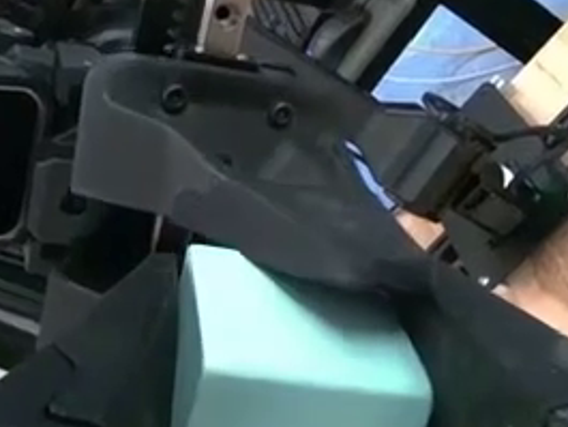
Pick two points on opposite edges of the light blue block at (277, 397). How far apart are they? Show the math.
Real size ~ 3.1 cm
Opposite edges: (176, 389), (428, 411)
Size in pixels = sqrt((428 - 176)**2 + (411 - 389)**2) = 253 px
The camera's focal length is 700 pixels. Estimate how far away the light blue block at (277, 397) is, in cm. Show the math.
Depth = focal length * real size / size in pixels = 700 * 3.1 / 253 = 8.6 cm
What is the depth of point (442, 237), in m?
0.68
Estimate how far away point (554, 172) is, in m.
0.59
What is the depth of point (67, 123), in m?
0.18
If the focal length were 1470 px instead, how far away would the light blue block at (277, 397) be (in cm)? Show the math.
Depth = focal length * real size / size in pixels = 1470 * 3.1 / 253 = 18.0 cm
